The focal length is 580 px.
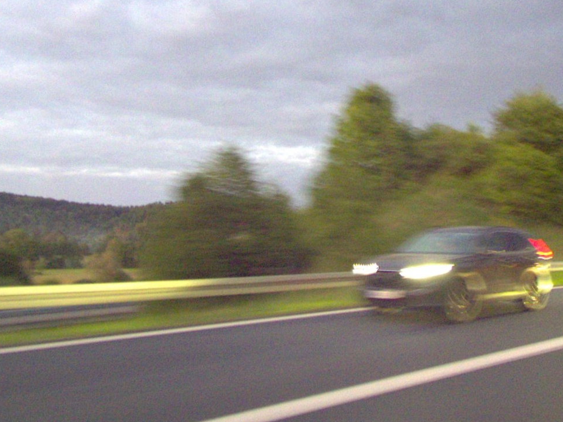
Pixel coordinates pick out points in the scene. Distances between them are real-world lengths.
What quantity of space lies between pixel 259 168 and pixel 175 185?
15.3 feet

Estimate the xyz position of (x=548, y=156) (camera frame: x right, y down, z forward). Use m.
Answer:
(15.34, -3.03, 33.22)

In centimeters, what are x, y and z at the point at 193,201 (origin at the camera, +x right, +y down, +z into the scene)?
(-453, -45, 2997)

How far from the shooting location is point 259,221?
3141 centimetres

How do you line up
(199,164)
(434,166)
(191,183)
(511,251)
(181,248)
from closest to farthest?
(511,251) → (181,248) → (191,183) → (199,164) → (434,166)

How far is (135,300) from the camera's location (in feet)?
31.1

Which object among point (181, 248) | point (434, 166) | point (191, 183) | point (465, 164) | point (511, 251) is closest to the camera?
point (511, 251)

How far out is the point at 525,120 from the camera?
38.7 m

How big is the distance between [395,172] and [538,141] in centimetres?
1031

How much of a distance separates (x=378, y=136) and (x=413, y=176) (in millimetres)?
3410

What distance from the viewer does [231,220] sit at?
1213 inches

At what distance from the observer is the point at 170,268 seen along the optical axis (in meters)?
28.0

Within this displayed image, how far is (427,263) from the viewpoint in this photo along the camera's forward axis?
31.5 ft

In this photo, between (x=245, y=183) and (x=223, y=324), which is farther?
(x=245, y=183)

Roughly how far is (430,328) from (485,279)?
6.08 feet

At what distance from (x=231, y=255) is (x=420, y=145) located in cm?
1484

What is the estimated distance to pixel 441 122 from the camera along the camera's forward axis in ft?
136

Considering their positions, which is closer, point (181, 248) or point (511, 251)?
point (511, 251)

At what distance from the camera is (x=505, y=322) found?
9.56 m

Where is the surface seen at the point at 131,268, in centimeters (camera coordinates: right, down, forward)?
(-943, 350, 3608)

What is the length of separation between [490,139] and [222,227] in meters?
23.7

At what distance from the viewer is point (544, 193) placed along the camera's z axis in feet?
110

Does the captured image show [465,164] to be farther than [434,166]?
No
